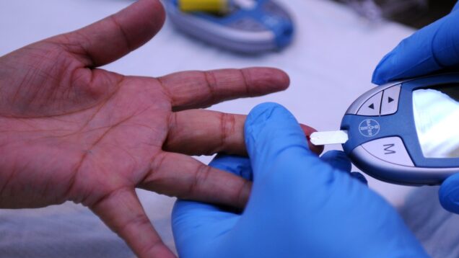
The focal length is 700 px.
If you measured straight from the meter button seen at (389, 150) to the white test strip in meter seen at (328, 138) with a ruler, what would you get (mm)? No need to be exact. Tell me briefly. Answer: Close to 29 millimeters.
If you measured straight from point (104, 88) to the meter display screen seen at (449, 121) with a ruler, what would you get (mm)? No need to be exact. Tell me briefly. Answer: Close to 169 millimeters.
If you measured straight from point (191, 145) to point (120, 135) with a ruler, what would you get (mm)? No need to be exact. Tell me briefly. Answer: Close to 34 millimeters.
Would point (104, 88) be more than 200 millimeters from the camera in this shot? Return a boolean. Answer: True
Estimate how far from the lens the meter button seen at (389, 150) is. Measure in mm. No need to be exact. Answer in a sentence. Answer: Its depth is about 314 millimeters.
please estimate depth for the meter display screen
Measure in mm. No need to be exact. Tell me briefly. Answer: Roughly 323 millimeters from the viewpoint.
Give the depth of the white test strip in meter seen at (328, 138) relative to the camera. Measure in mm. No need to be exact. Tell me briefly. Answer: 324 millimeters from the camera.
